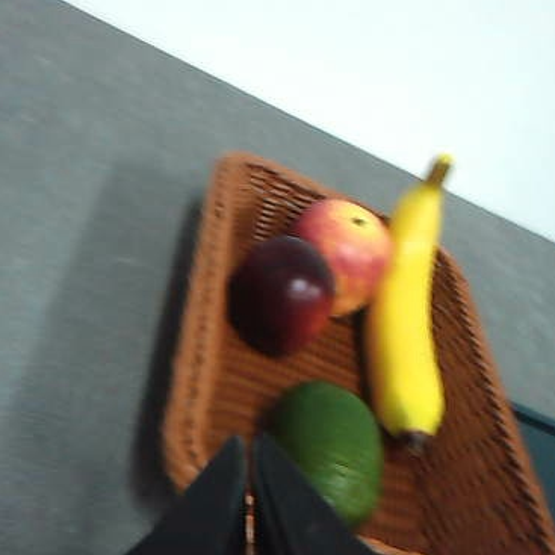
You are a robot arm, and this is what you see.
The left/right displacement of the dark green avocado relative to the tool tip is 0.034 metres to the right.
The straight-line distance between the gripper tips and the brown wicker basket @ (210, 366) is 0.180 metres.
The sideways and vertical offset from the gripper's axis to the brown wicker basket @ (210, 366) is 0.018 metres to the left and 0.066 metres down.
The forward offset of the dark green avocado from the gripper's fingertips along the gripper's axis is 0.151 metres.
